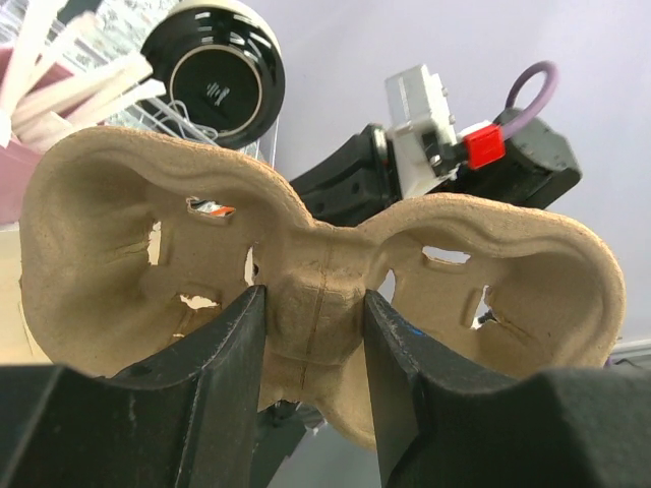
* **pixel 625,216 depth estimate:** 683 mm
* **pixel 247,349 depth estimate:** 101 mm
* **pixel 333,350 depth estimate:** 144 mm
* **pixel 199,268 depth estimate:** 172 mm
